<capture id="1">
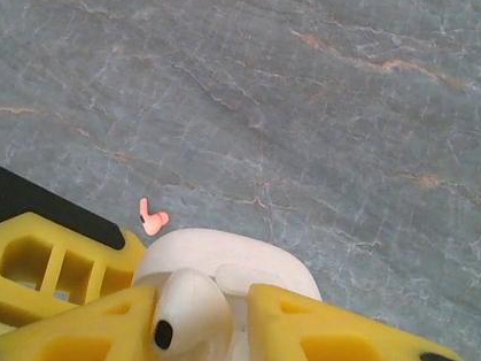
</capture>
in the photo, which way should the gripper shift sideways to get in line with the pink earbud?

left

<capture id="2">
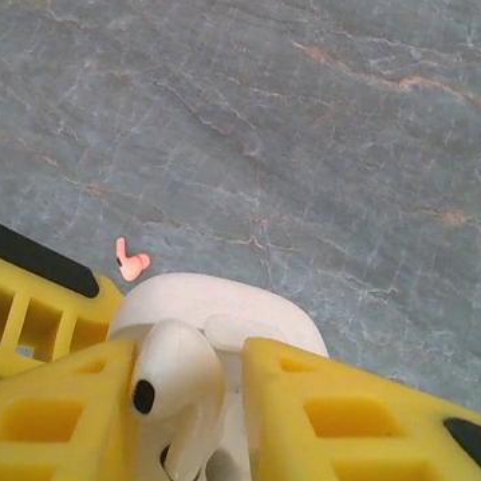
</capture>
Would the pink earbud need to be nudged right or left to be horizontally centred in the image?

right

